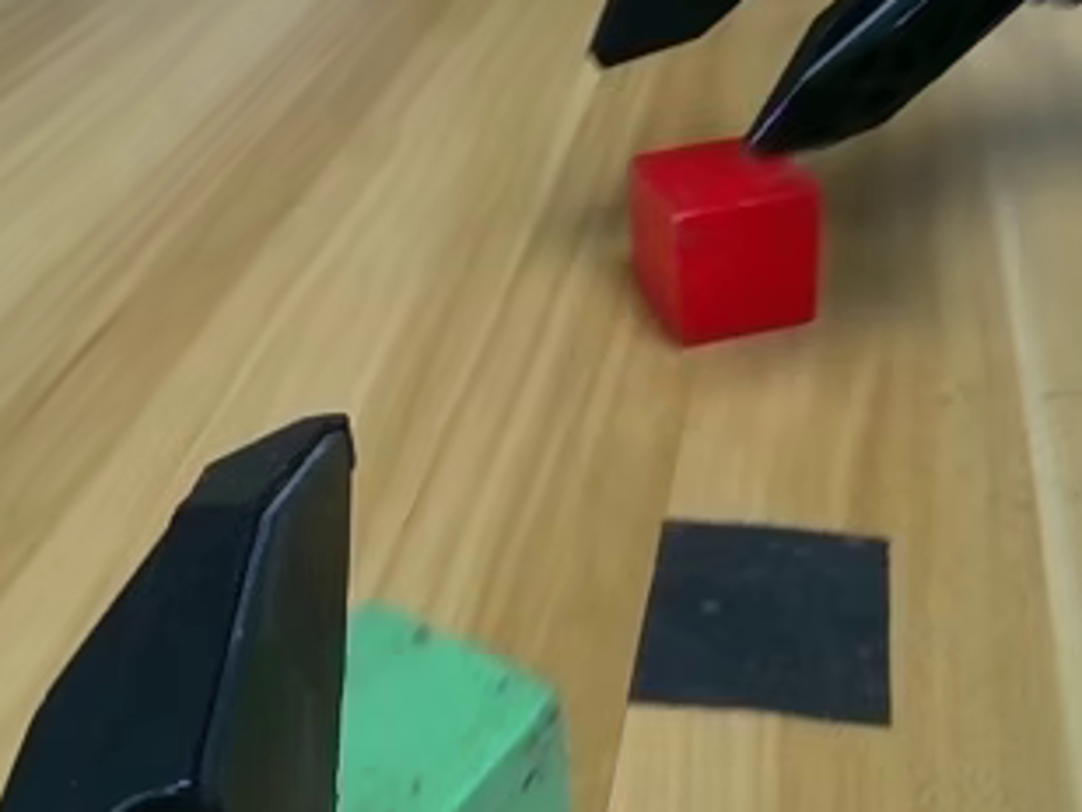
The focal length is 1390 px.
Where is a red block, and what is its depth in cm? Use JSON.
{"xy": [723, 215], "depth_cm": 34.7}
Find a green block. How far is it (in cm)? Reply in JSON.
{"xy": [449, 750], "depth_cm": 20.2}
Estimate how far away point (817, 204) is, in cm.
35.4
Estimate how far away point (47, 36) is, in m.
0.57
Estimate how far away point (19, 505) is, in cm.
31.5
